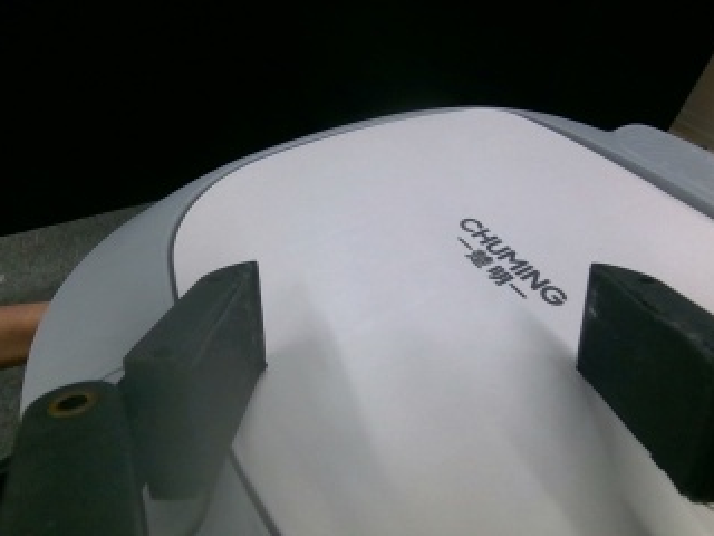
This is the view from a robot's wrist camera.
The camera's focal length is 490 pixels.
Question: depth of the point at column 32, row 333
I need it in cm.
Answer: Around 34.1 cm.

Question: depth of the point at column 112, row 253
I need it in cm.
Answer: Around 14.2 cm.

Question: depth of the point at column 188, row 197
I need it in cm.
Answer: Around 16.2 cm.

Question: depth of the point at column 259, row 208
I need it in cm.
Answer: Around 16.2 cm.

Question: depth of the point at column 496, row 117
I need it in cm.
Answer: Around 19.4 cm.

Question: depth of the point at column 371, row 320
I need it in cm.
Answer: Around 13.4 cm.

